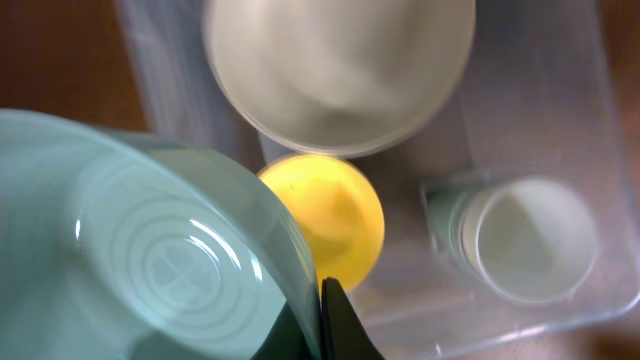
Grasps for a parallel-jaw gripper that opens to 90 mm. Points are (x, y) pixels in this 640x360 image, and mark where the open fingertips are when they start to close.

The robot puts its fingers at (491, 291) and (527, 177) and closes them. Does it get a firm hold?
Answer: Yes

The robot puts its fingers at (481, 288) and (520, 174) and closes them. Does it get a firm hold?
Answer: Yes

